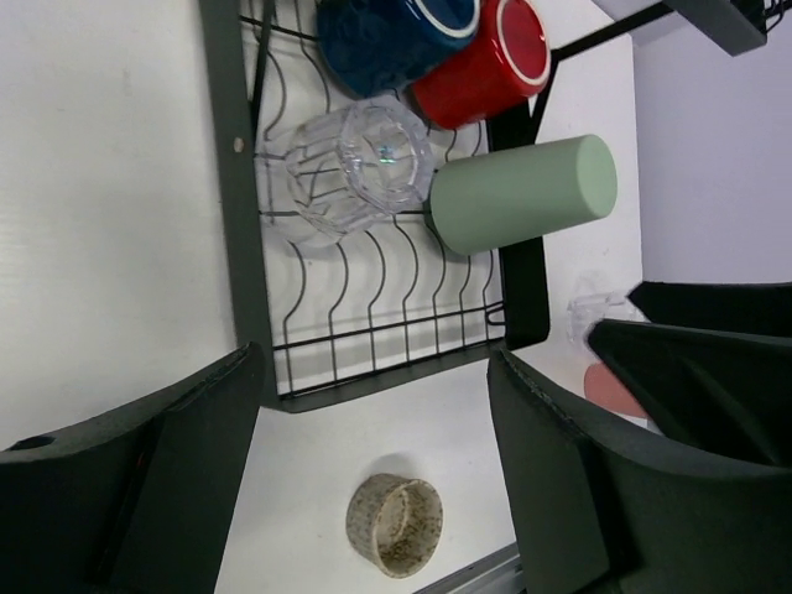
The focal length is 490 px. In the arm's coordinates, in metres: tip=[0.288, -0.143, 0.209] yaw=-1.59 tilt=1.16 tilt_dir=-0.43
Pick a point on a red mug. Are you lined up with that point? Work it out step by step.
Red mug: pixel (501, 68)
Where the gripper would land, going straight down: (170, 354)
Gap right in the picture ≈ 0.183 m
Gap up in the picture ≈ 0.213 m
Picture right, in the arm's axes = (cos(yaw), sin(yaw)) = (cos(-1.59), sin(-1.59)) = (-0.019, -1.000)
Picture up, in the arm's axes = (-sin(yaw), cos(yaw)) = (1.000, -0.019)
Move = gap right * picture right + gap up * picture up = 0.183 * (-0.019, -1.000) + 0.213 * (1.000, -0.019) = (0.210, -0.187) m
New position = tip + move = (0.288, -0.143) + (0.210, -0.187) = (0.498, -0.330) m
Distance to move = sqrt(0.210^2 + (-0.187)^2) = 0.281 m
Lined up (within 0.02 m)? 0.281 >= 0.02, so no
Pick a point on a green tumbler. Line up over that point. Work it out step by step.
Green tumbler: pixel (501, 198)
Where the gripper would land, going straight down: (170, 354)
Gap right in the picture ≈ 0.204 m
Gap up in the picture ≈ 0.122 m
Picture right, in the arm's axes = (cos(yaw), sin(yaw)) = (cos(-1.59), sin(-1.59)) = (-0.019, -1.000)
Picture up, in the arm's axes = (-sin(yaw), cos(yaw)) = (1.000, -0.019)
Move = gap right * picture right + gap up * picture up = 0.204 * (-0.019, -1.000) + 0.122 * (1.000, -0.019) = (0.118, -0.206) m
New position = tip + move = (0.288, -0.143) + (0.118, -0.206) = (0.406, -0.349) m
Distance to move = sqrt(0.118^2 + (-0.206)^2) = 0.237 m
Already lined up (within 0.02 m)? 0.237 >= 0.02, so no
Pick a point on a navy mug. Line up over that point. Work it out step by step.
Navy mug: pixel (380, 43)
Where the gripper would land, going straight down: (170, 354)
Gap right in the picture ≈ 0.096 m
Gap up in the picture ≈ 0.209 m
Picture right, in the arm's axes = (cos(yaw), sin(yaw)) = (cos(-1.59), sin(-1.59)) = (-0.019, -1.000)
Picture up, in the arm's axes = (-sin(yaw), cos(yaw)) = (1.000, -0.019)
Move = gap right * picture right + gap up * picture up = 0.096 * (-0.019, -1.000) + 0.209 * (1.000, -0.019) = (0.207, -0.100) m
New position = tip + move = (0.288, -0.143) + (0.207, -0.100) = (0.495, -0.243) m
Distance to move = sqrt(0.207^2 + (-0.100)^2) = 0.230 m
Already lined up (within 0.02 m)? 0.230 >= 0.02, so no
